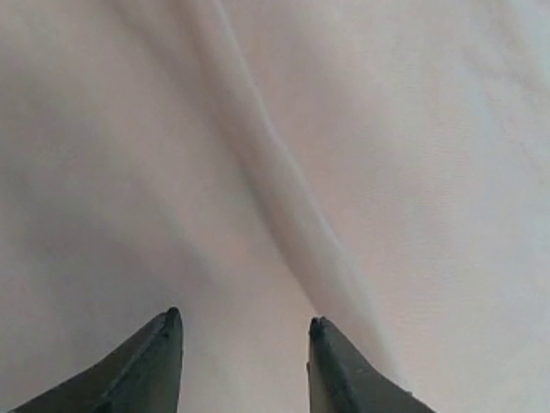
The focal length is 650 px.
[request] Camera-to-spot at pixel 540,211 range? Tell me briefly.
[reply] Close to 28.6 cm.
[request] If you measured from the camera, would the spot at pixel 519,262 or the spot at pixel 120,78 be closer? Tell me briefly.
[reply] I'd say the spot at pixel 120,78.
[request] Is the spot at pixel 535,136 more distant from the camera than 20 cm?
[reply] Yes
